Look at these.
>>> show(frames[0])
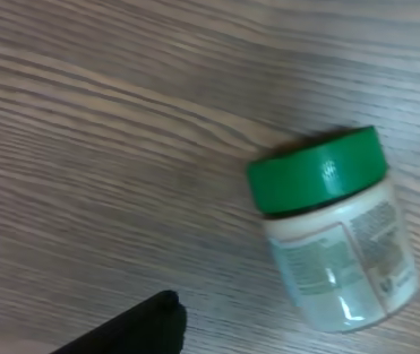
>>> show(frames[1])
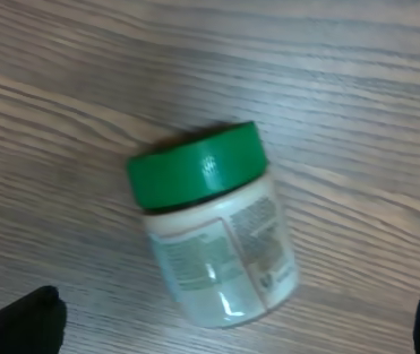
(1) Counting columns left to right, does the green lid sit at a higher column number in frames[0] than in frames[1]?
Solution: yes
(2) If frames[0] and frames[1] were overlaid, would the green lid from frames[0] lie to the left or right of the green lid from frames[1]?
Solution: right
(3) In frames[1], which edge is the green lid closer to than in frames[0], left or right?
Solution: left
